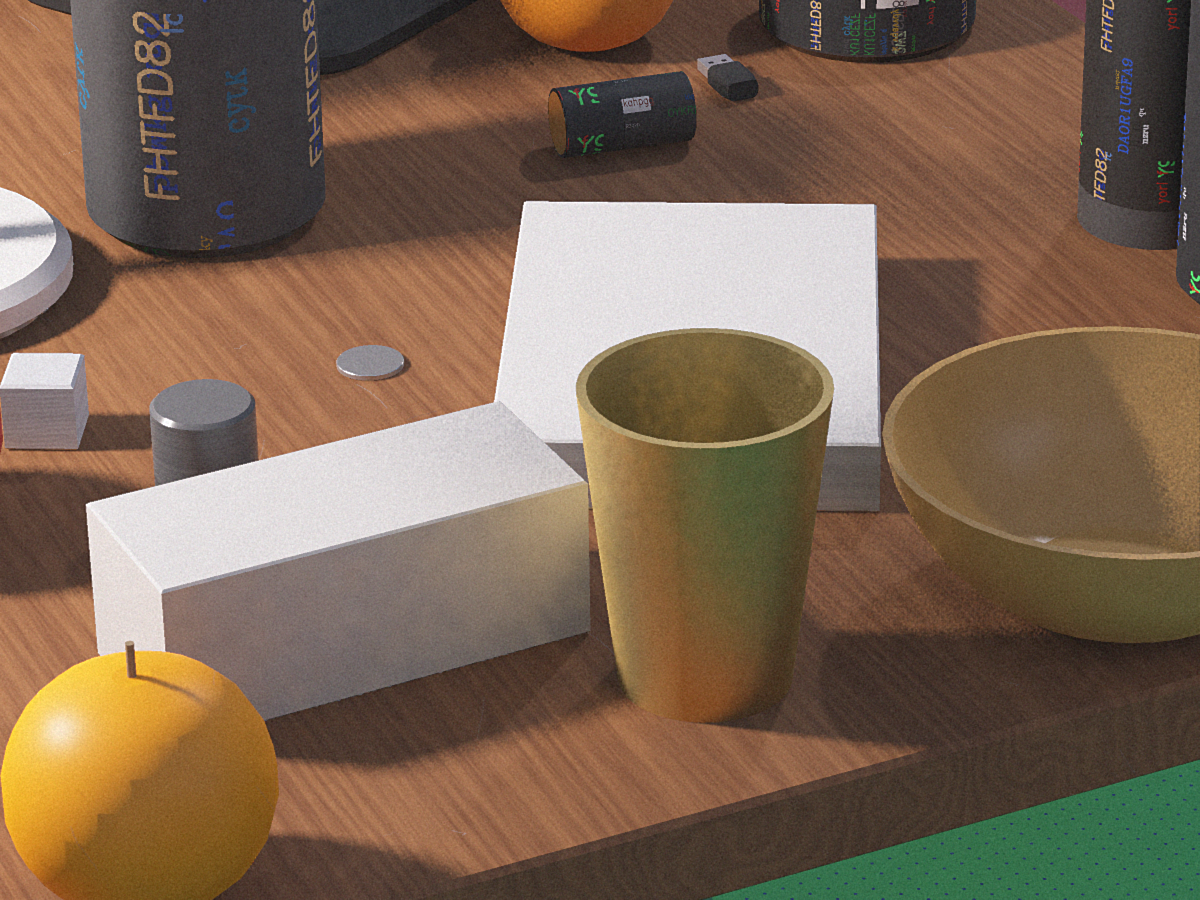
The range from the camera to the plug @ (728, 77) is 1.6 meters.
The range from the camera to the coin @ (370, 362) is 1.4 meters.
The range from the camera to the point at (829, 846) is 1.2 meters.
The range from the camera to the box @ (351, 560) is 1.2 meters.
The range from the camera to the cup @ (705, 512) is 1.2 meters.
The range from the camera to the point at (424, 435) is 1.3 meters.
